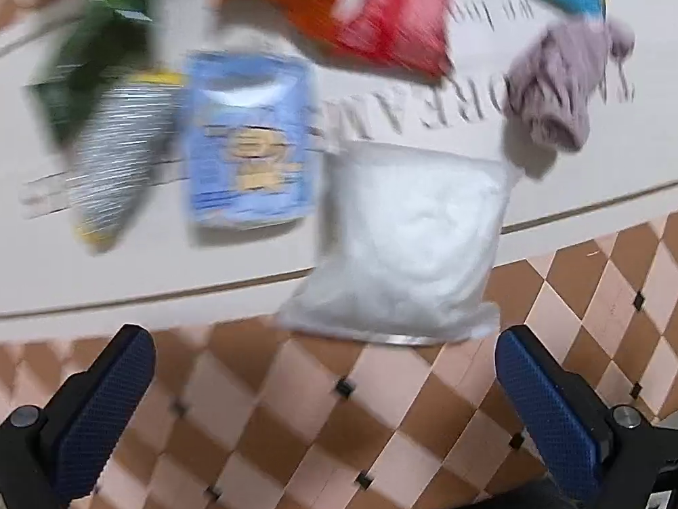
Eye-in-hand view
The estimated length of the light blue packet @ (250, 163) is 3.9 inches.
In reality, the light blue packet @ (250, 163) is 2.7 inches wide.
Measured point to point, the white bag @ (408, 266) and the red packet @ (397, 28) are 5.2 inches apart.
